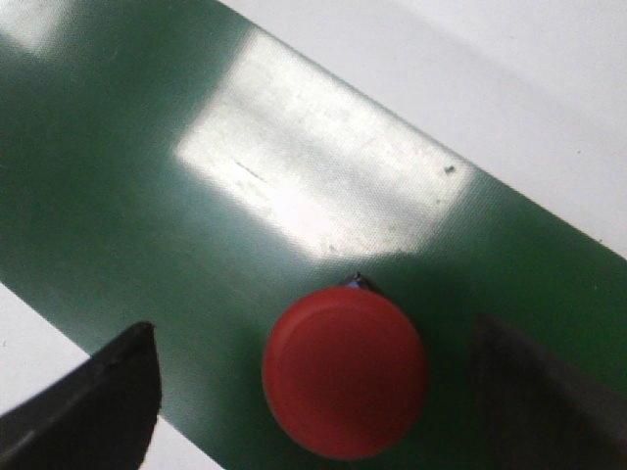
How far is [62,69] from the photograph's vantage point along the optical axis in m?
0.21

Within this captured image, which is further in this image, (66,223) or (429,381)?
(66,223)

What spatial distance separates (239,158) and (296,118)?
2.8 centimetres

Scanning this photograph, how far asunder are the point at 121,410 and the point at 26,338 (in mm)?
220

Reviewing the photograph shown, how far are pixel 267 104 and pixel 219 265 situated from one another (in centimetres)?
6.9

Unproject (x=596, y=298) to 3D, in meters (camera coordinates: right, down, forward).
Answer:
(0.103, 0.027, 0.175)

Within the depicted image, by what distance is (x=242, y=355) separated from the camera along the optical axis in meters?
0.19

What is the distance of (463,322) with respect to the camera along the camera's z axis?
179 millimetres

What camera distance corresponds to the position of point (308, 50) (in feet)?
0.89

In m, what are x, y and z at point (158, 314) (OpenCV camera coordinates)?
(-0.060, 0.036, 0.192)

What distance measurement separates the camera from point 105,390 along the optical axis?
0.09 meters

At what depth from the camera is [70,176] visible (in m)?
0.20

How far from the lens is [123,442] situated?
0.316 feet

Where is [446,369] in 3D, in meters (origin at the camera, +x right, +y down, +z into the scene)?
(0.050, 0.054, 0.178)

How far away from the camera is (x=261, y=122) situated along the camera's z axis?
197 mm

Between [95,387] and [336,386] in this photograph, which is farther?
[336,386]

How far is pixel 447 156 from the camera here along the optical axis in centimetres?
18.7

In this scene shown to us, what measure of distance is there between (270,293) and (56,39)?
0.482 ft

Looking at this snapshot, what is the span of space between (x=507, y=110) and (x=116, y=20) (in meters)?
0.20

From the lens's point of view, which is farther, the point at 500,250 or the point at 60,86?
the point at 60,86

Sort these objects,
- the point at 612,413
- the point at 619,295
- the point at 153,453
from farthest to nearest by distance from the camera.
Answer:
the point at 153,453
the point at 619,295
the point at 612,413

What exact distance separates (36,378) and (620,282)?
0.29 m

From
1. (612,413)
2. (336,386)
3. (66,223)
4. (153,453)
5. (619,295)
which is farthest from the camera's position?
(153,453)
